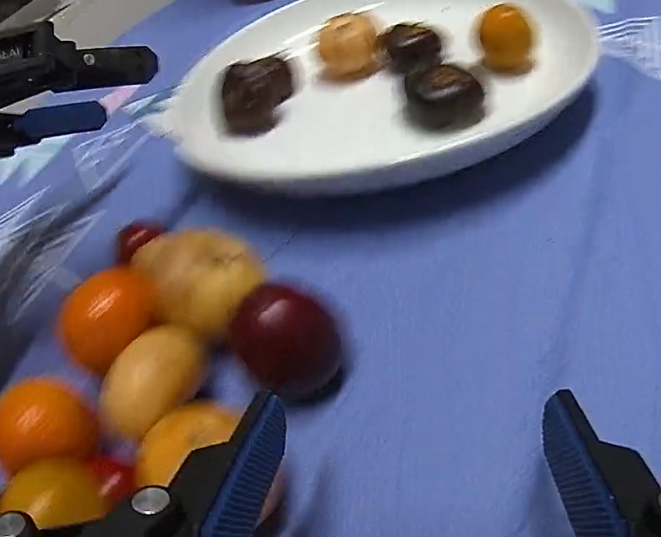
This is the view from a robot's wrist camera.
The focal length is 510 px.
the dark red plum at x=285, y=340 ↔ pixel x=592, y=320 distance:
106mm
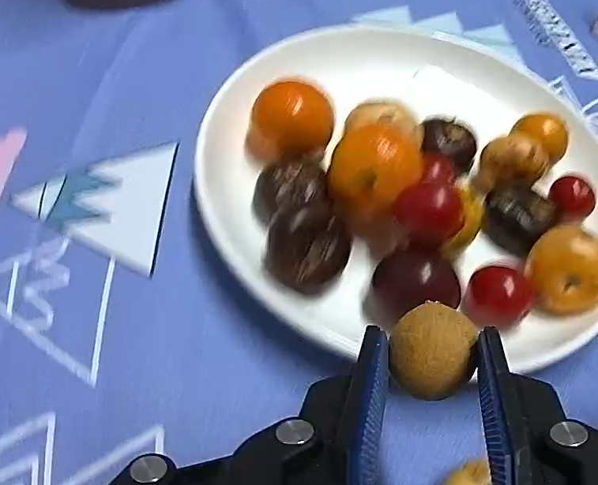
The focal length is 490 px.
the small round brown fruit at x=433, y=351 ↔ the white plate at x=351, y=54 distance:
260mm
